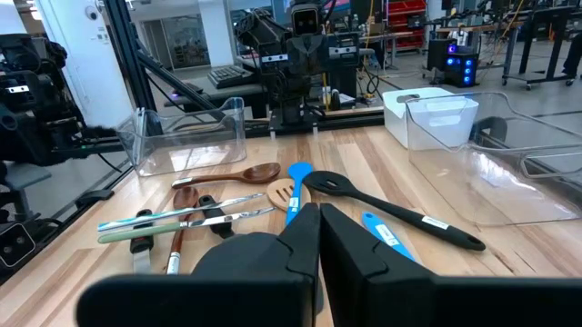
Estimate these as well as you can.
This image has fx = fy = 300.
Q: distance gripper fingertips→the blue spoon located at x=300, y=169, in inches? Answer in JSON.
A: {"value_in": 16.7}
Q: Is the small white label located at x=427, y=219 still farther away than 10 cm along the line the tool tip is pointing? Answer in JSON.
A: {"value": true}
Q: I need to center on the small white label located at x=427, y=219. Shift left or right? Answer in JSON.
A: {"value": "right"}
